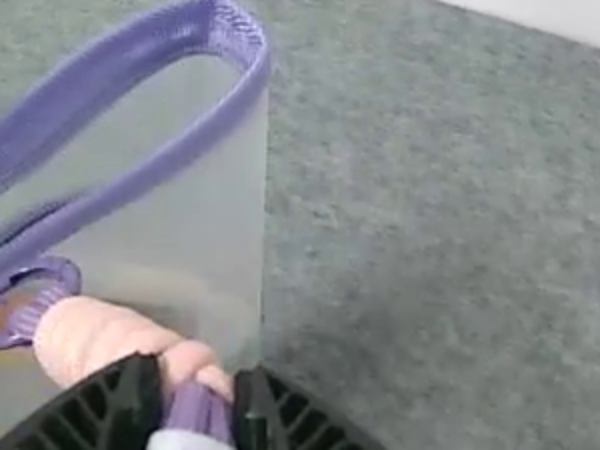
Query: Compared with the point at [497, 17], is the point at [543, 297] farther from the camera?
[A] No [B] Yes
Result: [A] No
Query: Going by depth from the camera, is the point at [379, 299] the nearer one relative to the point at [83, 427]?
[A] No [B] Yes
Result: [A] No
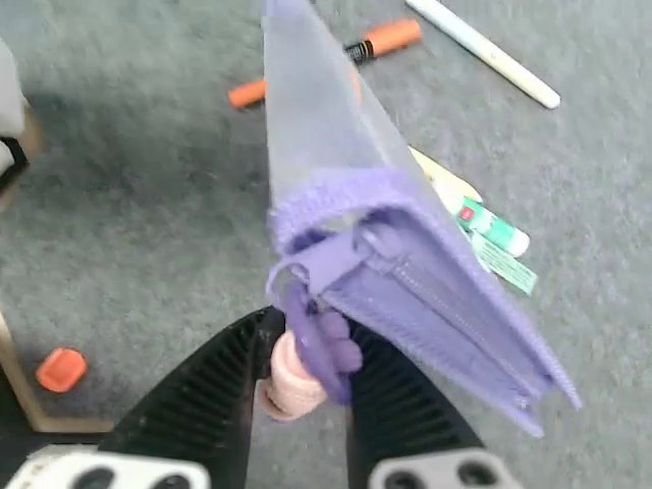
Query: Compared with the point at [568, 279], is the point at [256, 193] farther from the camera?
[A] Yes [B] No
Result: [B] No
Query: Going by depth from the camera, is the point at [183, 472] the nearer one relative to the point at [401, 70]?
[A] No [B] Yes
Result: [B] Yes
